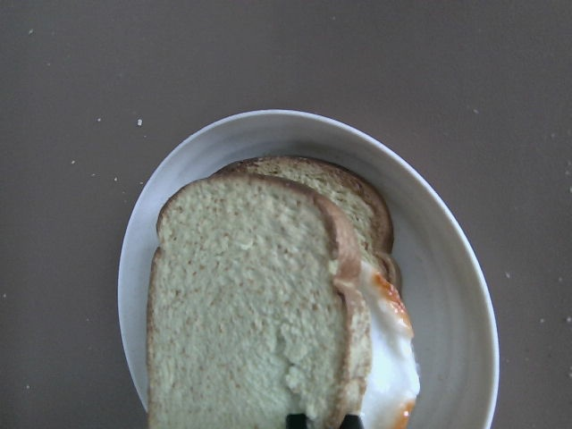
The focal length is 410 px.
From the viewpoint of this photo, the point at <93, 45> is 28.4 cm away.
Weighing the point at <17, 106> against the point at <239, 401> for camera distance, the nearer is the point at <239, 401>.
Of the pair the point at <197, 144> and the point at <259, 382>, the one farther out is the point at <197, 144>.
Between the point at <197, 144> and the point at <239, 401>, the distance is 12.4 cm.
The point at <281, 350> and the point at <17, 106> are 31.5 cm apart.
